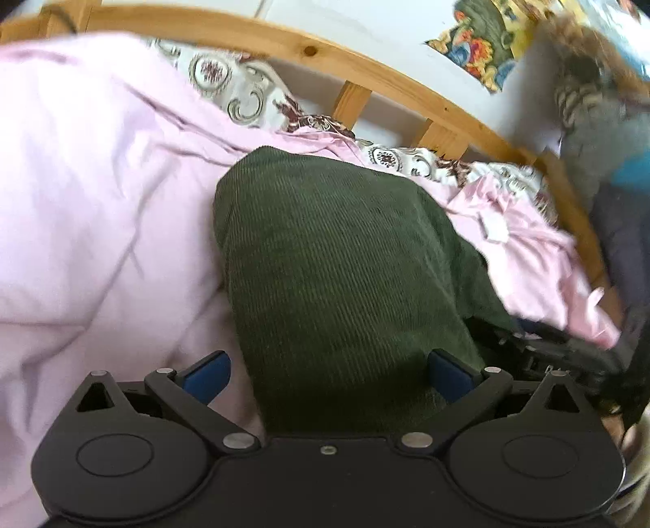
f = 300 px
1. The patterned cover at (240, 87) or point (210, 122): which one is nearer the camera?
I'd say point (210, 122).
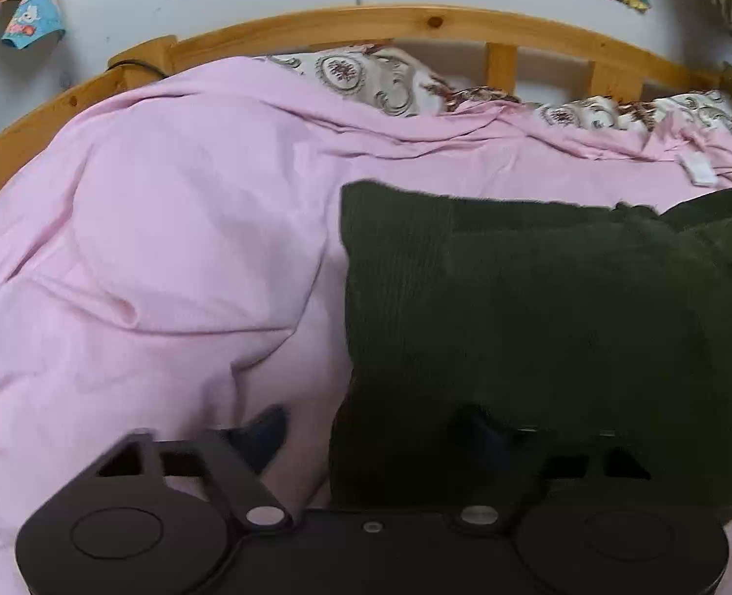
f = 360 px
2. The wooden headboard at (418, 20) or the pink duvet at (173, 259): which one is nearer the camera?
I'd say the pink duvet.
